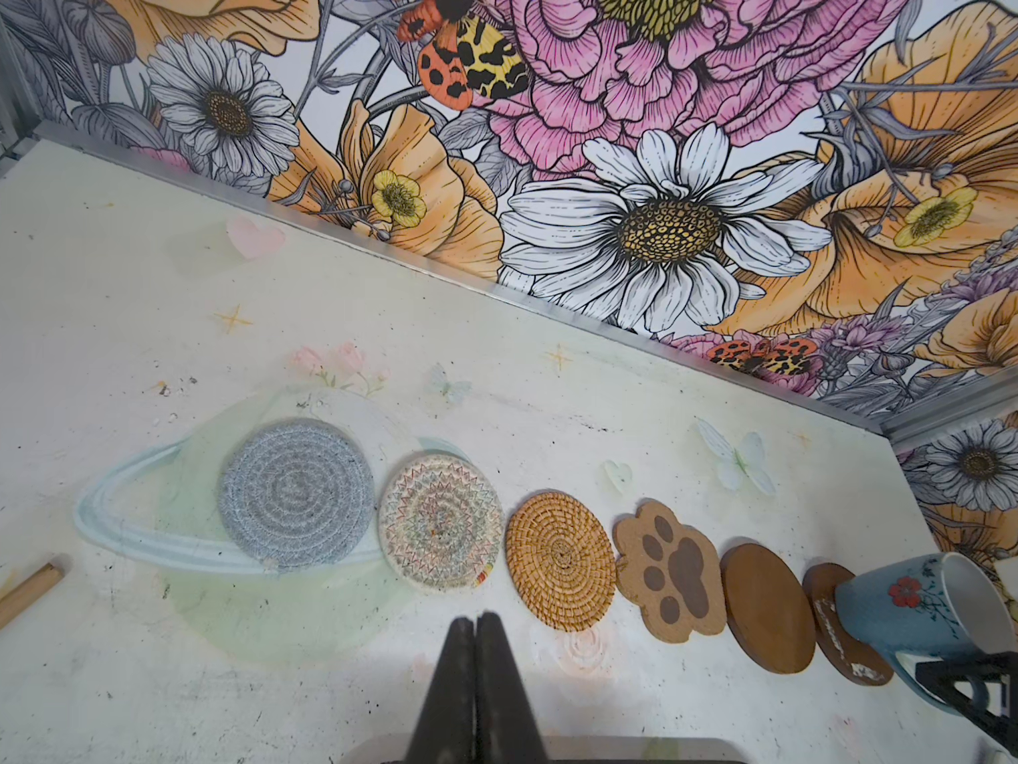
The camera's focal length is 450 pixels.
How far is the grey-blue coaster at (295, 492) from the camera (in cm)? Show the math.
Physical size ≈ 10.5 cm
Edges: (283, 421), (307, 565)
Apparent size = sqrt((307 - 283)^2 + (565 - 421)^2) = 146 px
Depth = focal length * physical size / apparent size = 450 * 10.5 / 146 = 32.4 cm
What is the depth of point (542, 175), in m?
0.447
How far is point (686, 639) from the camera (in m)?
0.397
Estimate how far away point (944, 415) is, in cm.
68.3
